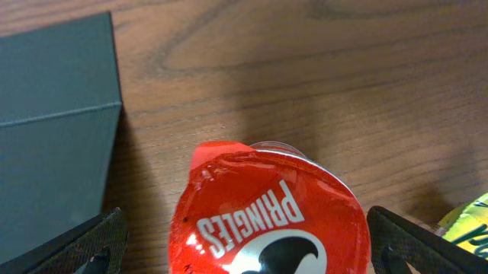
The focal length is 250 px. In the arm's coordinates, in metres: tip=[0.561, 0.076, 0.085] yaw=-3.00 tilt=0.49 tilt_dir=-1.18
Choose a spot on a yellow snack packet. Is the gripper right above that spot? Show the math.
Yellow snack packet: at (465, 223)
Where the gripper would land: (241, 226)
Error right in the image ≈ 0.118 m
Error up in the image ≈ -0.012 m
Image right, in the arm's axes = (cos(yaw), sin(yaw)) = (cos(-3.00), sin(-3.00)) = (-0.990, -0.141)
Image up, in the arm's axes = (-sin(yaw), cos(yaw)) = (0.141, -0.990)
Move = error right × image right + error up × image up = 0.118 × (-0.990, -0.141) + (-0.012) × (0.141, -0.990) = (-0.119, -0.005) m
New position = tip + move = (0.561, 0.076) + (-0.119, -0.005) = (0.442, 0.071) m
Length of the move = √((-0.119)² + (-0.005)²) = 0.119 m
Lined up (within 0.02 m)? 0.119 ≥ 0.02, so no
